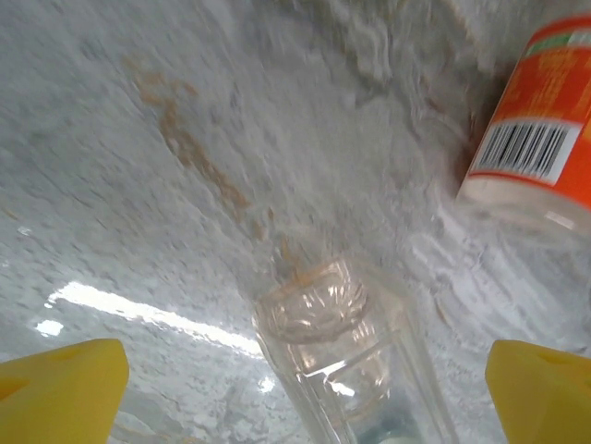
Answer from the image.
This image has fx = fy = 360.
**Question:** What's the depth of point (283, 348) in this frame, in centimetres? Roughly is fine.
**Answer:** Roughly 18 cm.

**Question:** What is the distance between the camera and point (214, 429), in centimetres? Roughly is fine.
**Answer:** Roughly 18 cm.

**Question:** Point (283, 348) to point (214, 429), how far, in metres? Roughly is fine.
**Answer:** Roughly 0.05 m.

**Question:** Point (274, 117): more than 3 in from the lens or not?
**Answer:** Yes.

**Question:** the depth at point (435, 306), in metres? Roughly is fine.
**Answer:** Roughly 0.21 m.

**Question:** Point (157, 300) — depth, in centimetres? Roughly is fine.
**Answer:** Roughly 15 cm.

